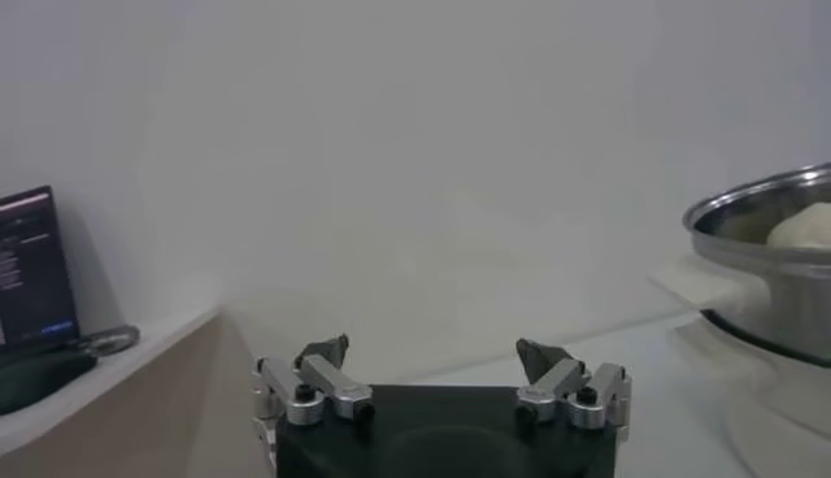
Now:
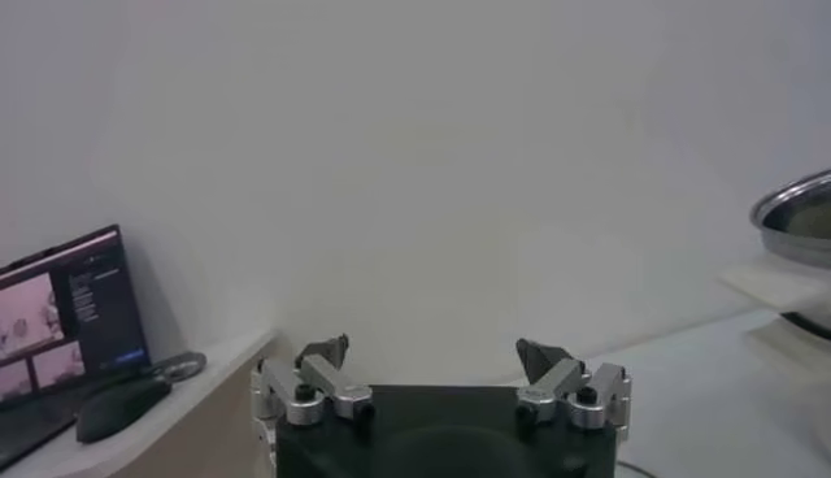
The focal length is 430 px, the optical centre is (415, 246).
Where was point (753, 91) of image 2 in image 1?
[701, 103]
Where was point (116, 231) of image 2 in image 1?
[47, 194]
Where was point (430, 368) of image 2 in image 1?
[376, 353]
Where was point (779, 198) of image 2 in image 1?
[712, 204]
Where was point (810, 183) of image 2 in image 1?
[740, 193]
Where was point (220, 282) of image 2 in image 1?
[162, 255]
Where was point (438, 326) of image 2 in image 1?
[386, 312]
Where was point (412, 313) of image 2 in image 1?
[361, 298]
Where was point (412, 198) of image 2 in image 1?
[367, 181]
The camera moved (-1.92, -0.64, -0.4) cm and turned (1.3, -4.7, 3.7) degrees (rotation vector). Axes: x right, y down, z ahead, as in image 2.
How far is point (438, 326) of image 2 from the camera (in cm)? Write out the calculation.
Match in image 1: (386, 312)
Lens distortion: small
Corrected for the turn = (386, 312) rotated by (-1.3, 4.7, -3.7) degrees = (426, 322)
Disparity in x = 426 - 438 = -12 px
Pixels from centre = 426 - 415 = 11 px
Depth = (focal length * move right - pixels from centre * move ahead) / disparity = (430 * (-1.92) - 11 * (-0.4)) / (-12) = (-825.6 - (-4.4)) / (-12) = -821.2 / (-12) = 68.4 cm
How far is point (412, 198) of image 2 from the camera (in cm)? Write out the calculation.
Match in image 1: (367, 181)
Lens distortion: small
Corrected for the turn = (367, 181) rotated by (-1.3, 4.7, -3.7) degrees = (399, 193)
Disparity in x = 399 - 412 = -13 px
Pixels from centre = 399 - 415 = -16 px
Depth = (focal length * move right - pixels from centre * move ahead) / disparity = (430 * (-1.92) - (-16) * (-0.4)) / (-13) = (-825.6 - 6.4) / (-13) = -832 / (-13) = 64.0 cm
